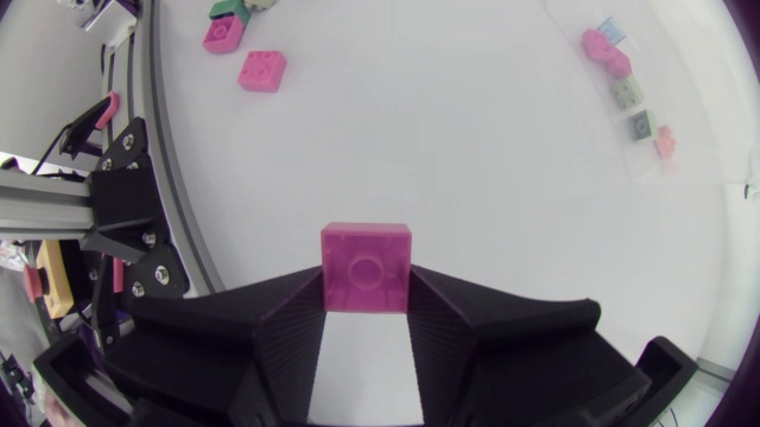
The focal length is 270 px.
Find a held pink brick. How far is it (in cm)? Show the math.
Pixel: (365, 263)
Edge pixels: (322, 267), (410, 269)
Size in pixels = sqrt((410 - 322)^2 + (269 - 267)^2) = 88 px
Real size: about 3.1 cm
Depth = focal length * real size / size in pixels = 270 * 3.1 / 88 = 9.5 cm
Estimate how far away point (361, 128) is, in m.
0.20
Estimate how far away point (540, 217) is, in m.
0.19
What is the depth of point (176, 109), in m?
0.21
